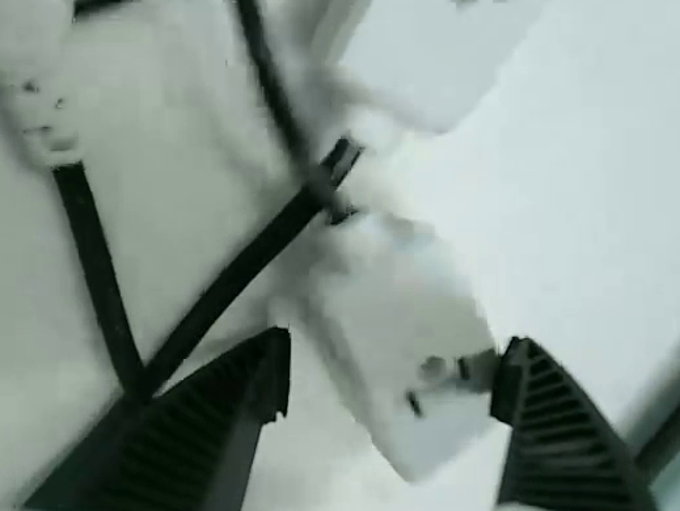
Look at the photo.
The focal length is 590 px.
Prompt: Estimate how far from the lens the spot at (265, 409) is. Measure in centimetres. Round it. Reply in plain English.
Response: Roughly 12cm from the viewpoint.

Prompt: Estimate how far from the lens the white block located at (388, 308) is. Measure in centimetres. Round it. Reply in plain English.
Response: Roughly 12cm from the viewpoint.

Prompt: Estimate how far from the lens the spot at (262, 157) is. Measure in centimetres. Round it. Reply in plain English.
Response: Roughly 11cm from the viewpoint.

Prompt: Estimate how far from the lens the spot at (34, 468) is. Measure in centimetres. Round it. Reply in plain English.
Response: Roughly 12cm from the viewpoint.

